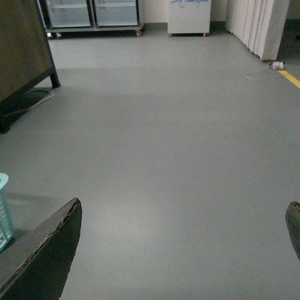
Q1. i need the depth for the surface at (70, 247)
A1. 8.9 centimetres.

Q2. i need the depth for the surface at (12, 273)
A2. 6.3 centimetres.

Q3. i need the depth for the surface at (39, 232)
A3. 7.7 centimetres.

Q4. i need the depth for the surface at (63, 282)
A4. 8.6 centimetres.

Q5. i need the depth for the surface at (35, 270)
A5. 7.0 centimetres.

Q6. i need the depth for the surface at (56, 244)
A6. 7.9 centimetres.

